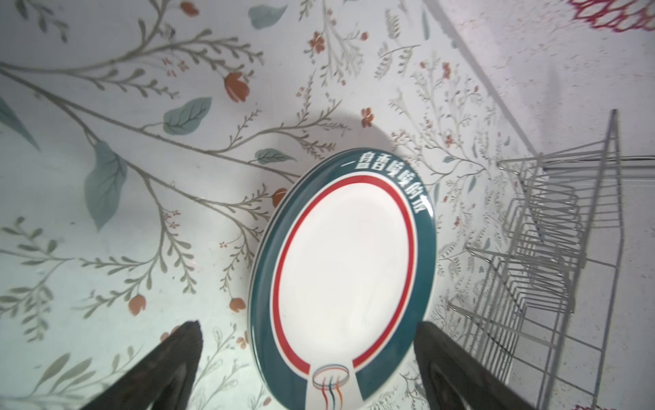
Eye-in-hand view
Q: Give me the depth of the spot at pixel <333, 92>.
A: 185 mm.
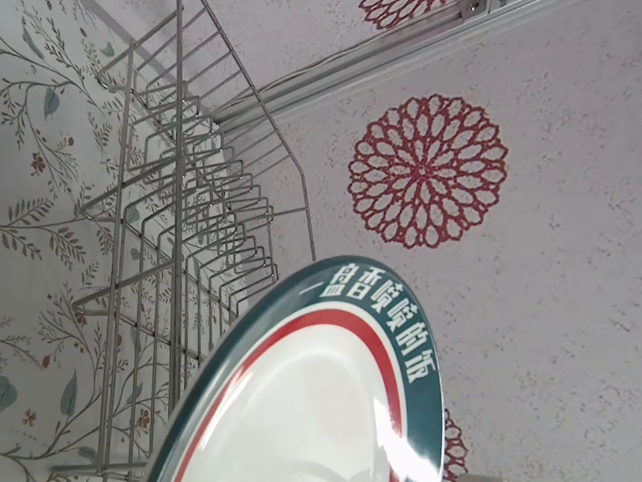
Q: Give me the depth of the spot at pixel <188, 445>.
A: 108 mm.
